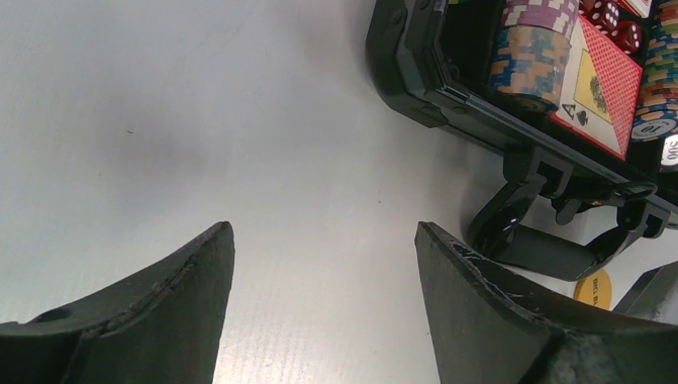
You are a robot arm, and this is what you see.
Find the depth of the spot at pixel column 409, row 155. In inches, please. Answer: Approx. 8.7 inches
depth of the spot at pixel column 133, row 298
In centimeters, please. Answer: Approx. 8.3 centimeters
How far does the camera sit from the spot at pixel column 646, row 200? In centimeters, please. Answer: Approx. 26.3 centimeters
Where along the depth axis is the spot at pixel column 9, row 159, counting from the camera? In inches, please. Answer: Approx. 5.2 inches
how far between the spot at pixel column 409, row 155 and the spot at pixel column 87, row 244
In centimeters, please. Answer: Approx. 14.8 centimeters
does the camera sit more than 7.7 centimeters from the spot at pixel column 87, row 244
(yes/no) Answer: Yes
